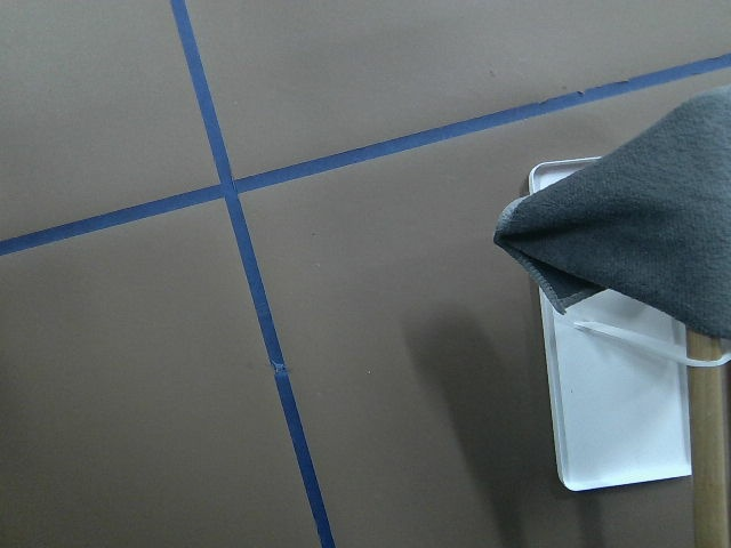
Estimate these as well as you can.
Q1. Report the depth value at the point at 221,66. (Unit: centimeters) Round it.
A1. 38 cm.

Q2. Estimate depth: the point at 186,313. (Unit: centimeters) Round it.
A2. 38 cm.

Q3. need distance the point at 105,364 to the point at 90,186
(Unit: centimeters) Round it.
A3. 13 cm.

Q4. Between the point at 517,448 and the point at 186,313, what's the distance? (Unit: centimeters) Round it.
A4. 26 cm.

